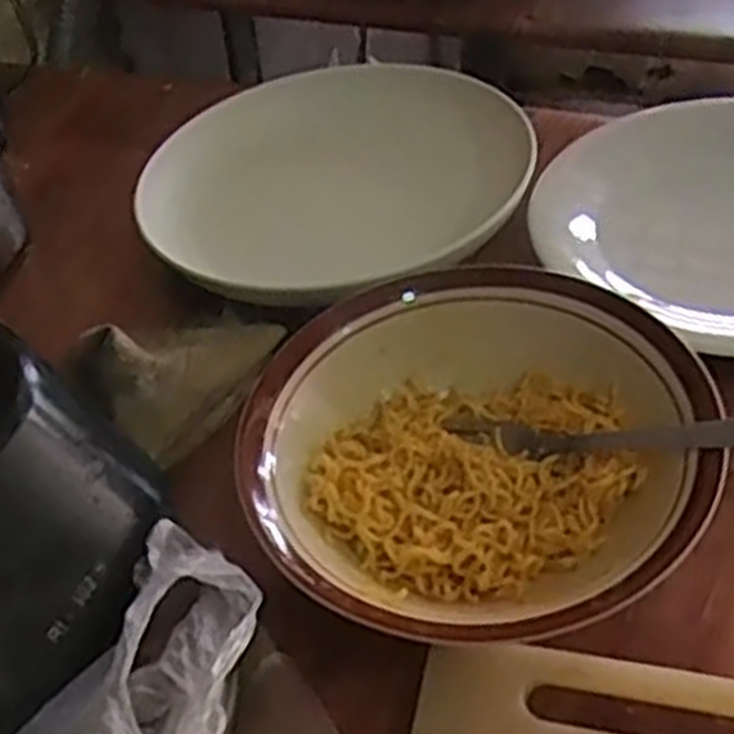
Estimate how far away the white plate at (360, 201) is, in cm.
56.3
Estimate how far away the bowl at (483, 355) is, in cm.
39.7
